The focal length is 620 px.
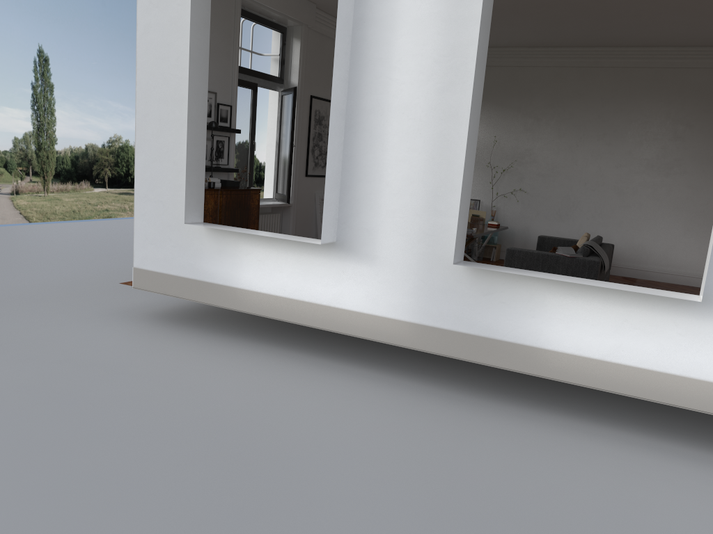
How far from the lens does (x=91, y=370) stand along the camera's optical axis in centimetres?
563

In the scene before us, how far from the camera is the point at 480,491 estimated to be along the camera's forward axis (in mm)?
4067

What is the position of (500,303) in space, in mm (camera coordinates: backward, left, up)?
(-5349, -1246, -200)

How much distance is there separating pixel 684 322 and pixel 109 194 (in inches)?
372

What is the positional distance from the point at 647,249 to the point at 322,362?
7.38 metres

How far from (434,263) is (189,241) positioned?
2.85 m

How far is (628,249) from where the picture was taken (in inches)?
439

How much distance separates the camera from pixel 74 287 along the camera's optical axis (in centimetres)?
868

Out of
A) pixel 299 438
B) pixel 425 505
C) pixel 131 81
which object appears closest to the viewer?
pixel 425 505

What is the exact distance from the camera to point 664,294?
4581 millimetres

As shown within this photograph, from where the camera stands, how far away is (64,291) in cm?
840

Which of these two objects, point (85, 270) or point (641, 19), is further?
point (85, 270)

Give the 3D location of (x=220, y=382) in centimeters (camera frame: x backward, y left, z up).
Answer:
(-558, 123, -93)

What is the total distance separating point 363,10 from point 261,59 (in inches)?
161

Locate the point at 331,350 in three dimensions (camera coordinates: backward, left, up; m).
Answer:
(-6.78, 0.27, -0.77)

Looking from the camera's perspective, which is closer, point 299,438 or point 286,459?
point 286,459

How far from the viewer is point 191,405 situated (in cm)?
504

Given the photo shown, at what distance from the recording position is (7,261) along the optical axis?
10.1 meters

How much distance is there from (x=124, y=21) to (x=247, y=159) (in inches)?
148

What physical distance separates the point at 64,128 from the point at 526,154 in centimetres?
813

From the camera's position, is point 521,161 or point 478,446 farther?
point 521,161

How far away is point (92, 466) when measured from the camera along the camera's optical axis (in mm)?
3968

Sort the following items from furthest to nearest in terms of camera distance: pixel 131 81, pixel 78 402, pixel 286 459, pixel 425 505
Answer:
1. pixel 131 81
2. pixel 78 402
3. pixel 286 459
4. pixel 425 505
